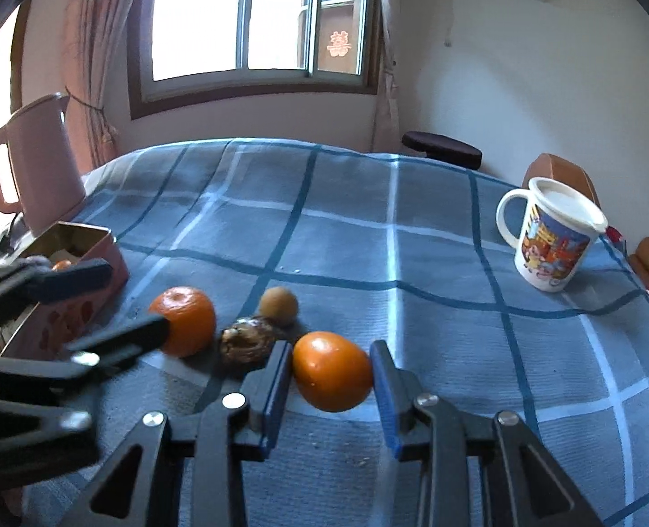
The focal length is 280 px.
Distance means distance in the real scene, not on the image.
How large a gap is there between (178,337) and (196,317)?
17 mm

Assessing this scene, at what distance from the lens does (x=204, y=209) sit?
290 mm

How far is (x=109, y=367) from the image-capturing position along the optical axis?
0.071 metres

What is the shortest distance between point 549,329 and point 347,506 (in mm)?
215

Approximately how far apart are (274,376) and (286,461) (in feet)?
0.194

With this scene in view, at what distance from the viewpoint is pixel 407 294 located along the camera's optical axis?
19.9cm

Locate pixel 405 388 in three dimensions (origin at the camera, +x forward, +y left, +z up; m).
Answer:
(0.083, -0.027, -0.042)

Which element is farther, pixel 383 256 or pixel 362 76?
pixel 362 76

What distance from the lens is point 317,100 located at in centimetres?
157.0

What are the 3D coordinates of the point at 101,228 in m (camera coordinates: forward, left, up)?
(0.188, 0.202, 0.035)

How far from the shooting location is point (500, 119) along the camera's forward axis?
165.4cm

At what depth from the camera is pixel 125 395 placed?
4.80 inches

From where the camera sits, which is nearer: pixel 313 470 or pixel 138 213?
pixel 313 470

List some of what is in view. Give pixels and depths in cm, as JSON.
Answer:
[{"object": "stool", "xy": [442, 149], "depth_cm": 166.3}]

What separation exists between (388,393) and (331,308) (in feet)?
0.372

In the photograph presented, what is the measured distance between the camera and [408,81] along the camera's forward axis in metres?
2.002

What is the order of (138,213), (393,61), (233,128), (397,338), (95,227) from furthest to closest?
(393,61), (233,128), (138,213), (95,227), (397,338)

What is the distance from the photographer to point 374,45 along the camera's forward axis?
1.675 m
